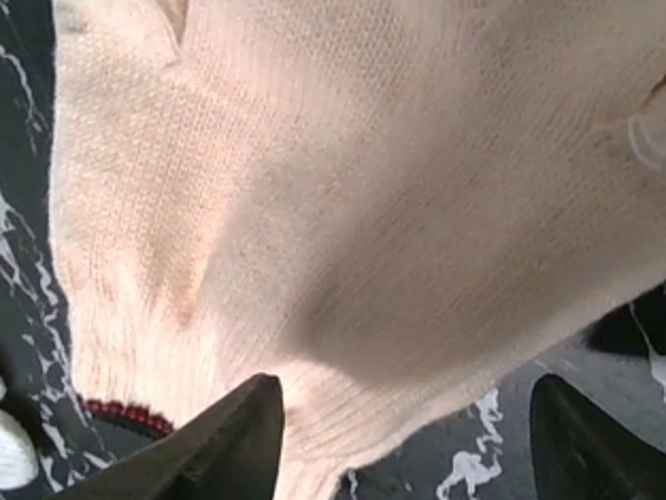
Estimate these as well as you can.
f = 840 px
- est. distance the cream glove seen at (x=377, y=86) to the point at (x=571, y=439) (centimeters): 6.4
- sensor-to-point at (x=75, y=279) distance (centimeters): 18.9
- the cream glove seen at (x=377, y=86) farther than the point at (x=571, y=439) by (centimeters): 3.0
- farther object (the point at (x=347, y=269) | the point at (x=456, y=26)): point at (x=347, y=269)
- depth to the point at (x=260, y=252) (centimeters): 15.9
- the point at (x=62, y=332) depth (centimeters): 25.3
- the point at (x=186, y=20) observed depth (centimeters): 15.4
